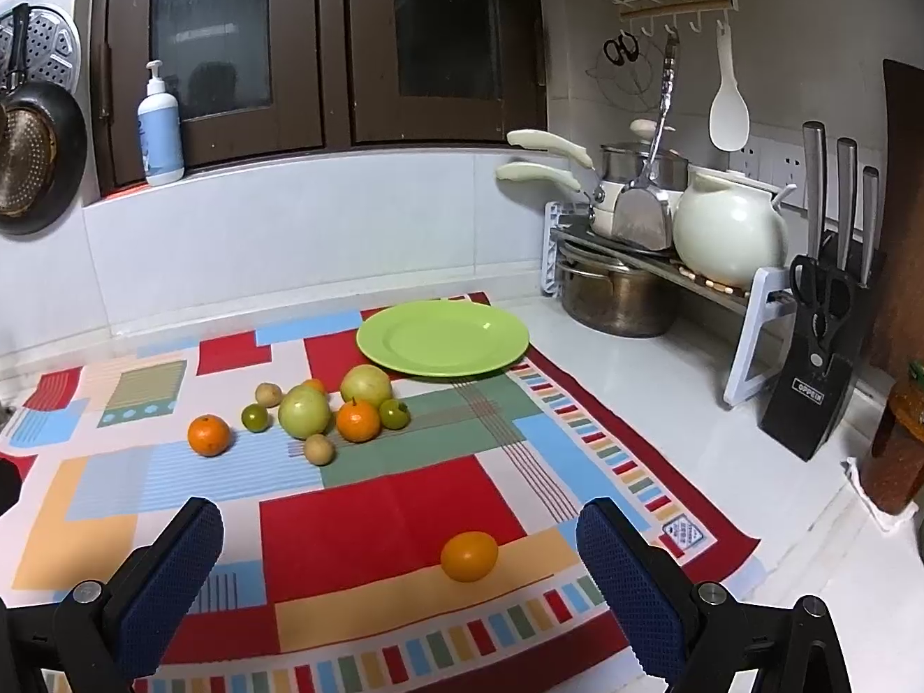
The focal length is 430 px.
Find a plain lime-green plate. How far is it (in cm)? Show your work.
Pixel: (419, 337)
Edges: (357, 338), (528, 338)
Span in pixels = 528 - 357 = 171 px
Actual span ≈ 21.9 cm
Distance from the camera = focal length * actual span / span in pixels = 430 * 21.9 / 171 = 55.1 cm
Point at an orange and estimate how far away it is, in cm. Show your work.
Pixel: (357, 422)
Edges: (336, 421), (380, 421)
Span in pixels = 380 - 336 = 44 px
Actual span ≈ 4.0 cm
Distance from the camera = focal length * actual span / span in pixels = 430 * 4.0 / 44 = 39.1 cm
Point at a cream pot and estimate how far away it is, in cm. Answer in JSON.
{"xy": [729, 230], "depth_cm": 34.5}
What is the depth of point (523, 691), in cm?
18.4
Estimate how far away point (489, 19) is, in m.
0.548
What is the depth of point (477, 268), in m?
0.688
